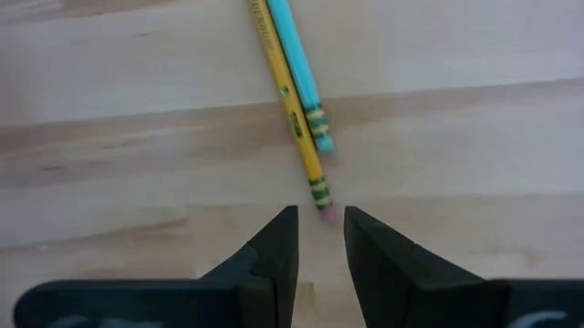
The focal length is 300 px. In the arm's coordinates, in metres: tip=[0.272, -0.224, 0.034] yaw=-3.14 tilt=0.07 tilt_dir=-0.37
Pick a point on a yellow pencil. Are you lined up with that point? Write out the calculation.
Yellow pencil: at (325, 204)
Spot straight below the gripper: (321, 196)
Offset right in the image: about 0.002 m
Offset up in the image: about -0.004 m
Image right, in the arm's axes = (cos(yaw), sin(yaw)) = (cos(-3.14), sin(-3.14)) = (-1.000, -0.002)
Image up, in the arm's axes = (-sin(yaw), cos(yaw)) = (0.002, -1.000)
Move = offset right * image right + offset up * image up = 0.002 * (-1.000, -0.002) + (-0.004) * (0.002, -1.000) = (-0.002, 0.004) m
Goal = tip + move = (0.272, -0.224) + (-0.002, 0.004) = (0.270, -0.220) m
Distance to move = sqrt((-0.002)^2 + 0.004^2) = 0.004 m
Lined up (within 0.02 m)? 0.004 < 0.02, so yes
